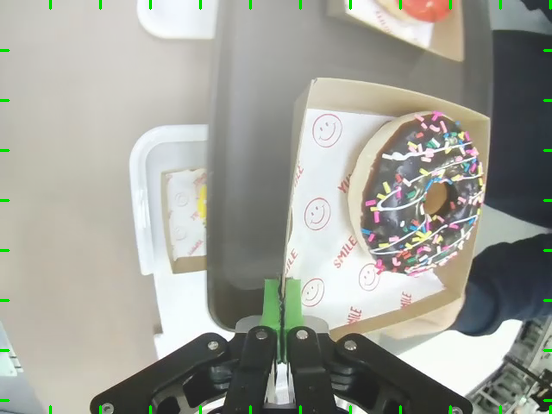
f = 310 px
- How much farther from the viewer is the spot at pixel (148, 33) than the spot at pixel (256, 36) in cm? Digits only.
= 14.2
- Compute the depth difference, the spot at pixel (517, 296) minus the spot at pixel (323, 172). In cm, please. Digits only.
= 13.4
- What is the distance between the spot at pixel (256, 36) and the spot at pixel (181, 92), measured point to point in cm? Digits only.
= 21.3
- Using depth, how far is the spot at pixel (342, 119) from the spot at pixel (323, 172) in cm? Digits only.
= 3.1
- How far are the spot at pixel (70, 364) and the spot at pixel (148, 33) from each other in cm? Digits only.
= 49.1
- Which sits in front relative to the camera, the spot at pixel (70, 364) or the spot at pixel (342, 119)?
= spot at pixel (342, 119)
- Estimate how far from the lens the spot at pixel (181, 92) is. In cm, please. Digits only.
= 35.1
